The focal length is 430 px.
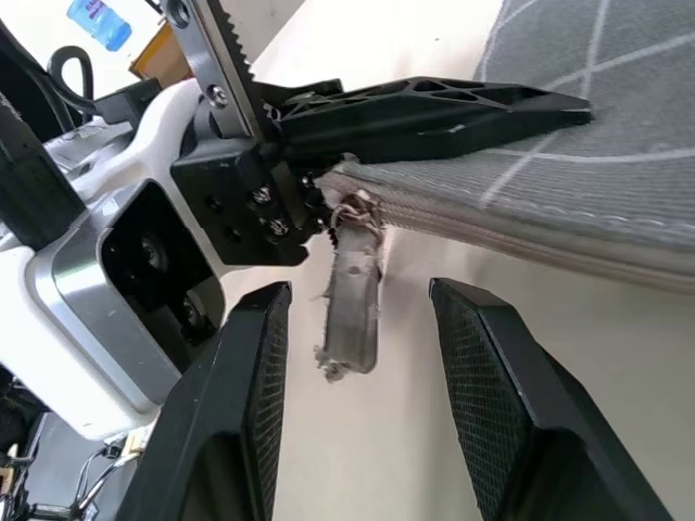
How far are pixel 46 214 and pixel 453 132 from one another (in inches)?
3.46

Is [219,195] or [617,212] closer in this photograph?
[617,212]

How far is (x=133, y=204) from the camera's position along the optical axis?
9.4 cm

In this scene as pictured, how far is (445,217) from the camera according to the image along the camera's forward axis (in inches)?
3.73

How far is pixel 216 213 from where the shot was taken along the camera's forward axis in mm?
115

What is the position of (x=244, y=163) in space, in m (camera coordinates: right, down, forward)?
(-0.024, -0.024, 0.104)

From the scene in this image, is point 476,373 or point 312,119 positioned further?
point 312,119

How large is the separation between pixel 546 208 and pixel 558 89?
4.6 centimetres

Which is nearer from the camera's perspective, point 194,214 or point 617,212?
point 617,212

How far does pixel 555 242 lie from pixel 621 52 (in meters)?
0.054

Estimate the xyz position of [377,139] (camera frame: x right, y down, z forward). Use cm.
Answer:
(0.9, -3.0, 10.7)

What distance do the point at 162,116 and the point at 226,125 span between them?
0.072ft

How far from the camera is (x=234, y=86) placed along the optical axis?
10.3 centimetres

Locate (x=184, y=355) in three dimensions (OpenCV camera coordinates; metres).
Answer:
(-0.035, 0.021, 0.095)

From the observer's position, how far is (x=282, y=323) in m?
0.090

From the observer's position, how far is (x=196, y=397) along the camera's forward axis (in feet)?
0.200

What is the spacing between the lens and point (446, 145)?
0.100 meters

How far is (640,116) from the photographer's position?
87mm

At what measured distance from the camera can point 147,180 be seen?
0.329ft

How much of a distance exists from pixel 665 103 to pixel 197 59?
3.98 inches
